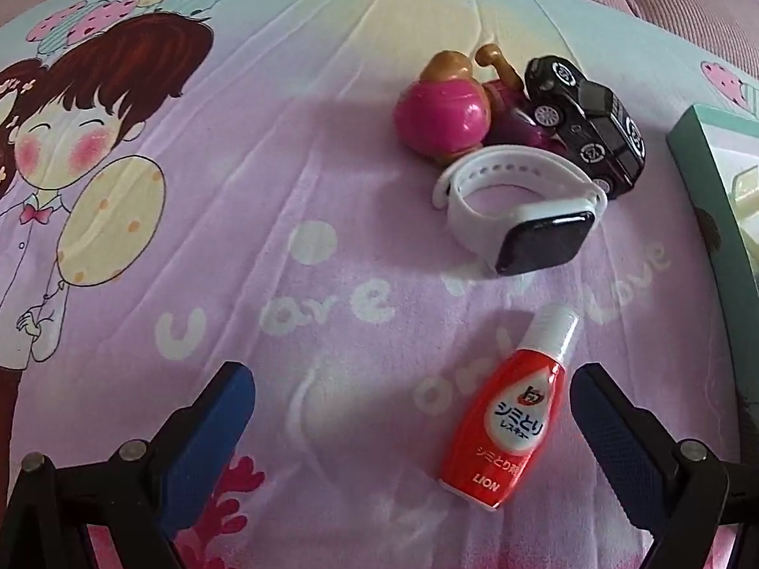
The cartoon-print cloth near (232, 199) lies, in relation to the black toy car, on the left side of it in the image.
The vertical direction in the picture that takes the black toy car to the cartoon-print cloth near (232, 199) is down.
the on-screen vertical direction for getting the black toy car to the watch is down
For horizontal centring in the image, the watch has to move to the left.
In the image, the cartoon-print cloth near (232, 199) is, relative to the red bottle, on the left.
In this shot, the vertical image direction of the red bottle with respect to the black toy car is down.
